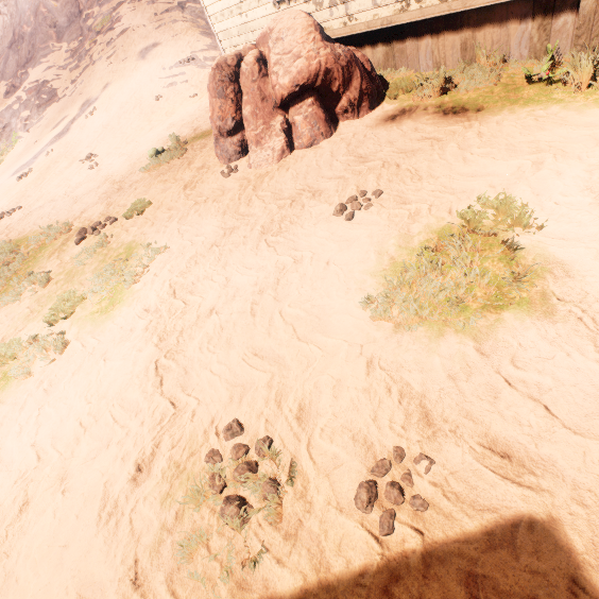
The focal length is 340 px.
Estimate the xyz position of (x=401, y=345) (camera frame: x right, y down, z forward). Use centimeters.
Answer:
(82, 37, 268)

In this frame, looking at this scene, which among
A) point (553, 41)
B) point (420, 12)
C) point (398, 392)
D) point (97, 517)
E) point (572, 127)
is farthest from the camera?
point (420, 12)

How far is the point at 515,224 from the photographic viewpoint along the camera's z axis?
3088 mm

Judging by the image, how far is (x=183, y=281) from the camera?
4.48 meters

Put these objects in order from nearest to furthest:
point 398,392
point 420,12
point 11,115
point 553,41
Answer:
point 398,392 < point 553,41 < point 420,12 < point 11,115

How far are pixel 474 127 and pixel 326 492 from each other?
482cm

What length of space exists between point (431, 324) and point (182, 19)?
22.7 m

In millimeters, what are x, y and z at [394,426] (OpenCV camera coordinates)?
(639, 851, 2266)

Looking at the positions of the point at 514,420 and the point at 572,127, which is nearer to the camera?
the point at 514,420

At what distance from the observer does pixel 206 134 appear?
9195mm

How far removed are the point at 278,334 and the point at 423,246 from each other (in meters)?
1.57

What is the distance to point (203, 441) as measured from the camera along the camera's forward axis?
8.90ft

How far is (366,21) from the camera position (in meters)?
6.71

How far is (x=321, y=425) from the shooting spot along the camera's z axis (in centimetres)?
247

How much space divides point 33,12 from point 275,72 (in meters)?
29.0

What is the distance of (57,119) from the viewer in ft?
59.0

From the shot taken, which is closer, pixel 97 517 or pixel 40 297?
pixel 97 517

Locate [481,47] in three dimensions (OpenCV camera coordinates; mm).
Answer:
(3109, -4298, 5711)

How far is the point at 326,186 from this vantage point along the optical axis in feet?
16.1

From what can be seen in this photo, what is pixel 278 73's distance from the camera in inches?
232

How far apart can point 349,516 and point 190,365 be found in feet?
6.69

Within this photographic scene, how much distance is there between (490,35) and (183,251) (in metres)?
6.08

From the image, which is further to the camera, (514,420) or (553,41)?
(553,41)
